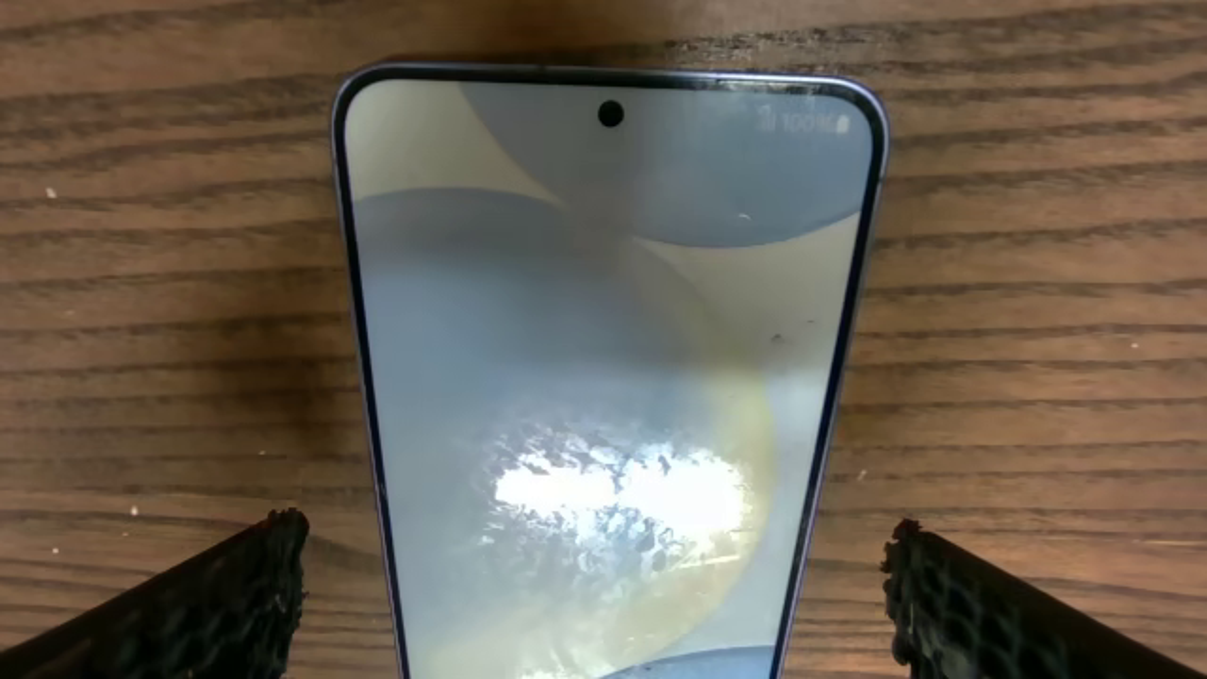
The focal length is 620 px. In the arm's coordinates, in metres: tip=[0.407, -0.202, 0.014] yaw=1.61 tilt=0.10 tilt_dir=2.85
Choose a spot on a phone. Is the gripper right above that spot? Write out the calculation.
Phone: at (610, 217)
Spot straight below the gripper: (597, 503)
Error right in the image: about 0.002 m
Error up in the image: about 0.050 m
Image right, in the arm's axes = (cos(yaw), sin(yaw)) = (cos(1.61), sin(1.61)) = (-0.039, 0.999)
Image up, in the arm's axes = (-sin(yaw), cos(yaw)) = (-0.999, -0.039)
Move = error right * image right + error up * image up = 0.002 * (-0.039, 0.999) + 0.050 * (-0.999, -0.039) = (-0.050, 0.000) m
New position = tip + move = (0.407, -0.202) + (-0.050, 0.000) = (0.357, -0.202) m
Length of the move = sqrt((-0.050)^2 + 0.000^2) = 0.050 m
Lined up (within 0.02 m)? 0.050 >= 0.02, so no
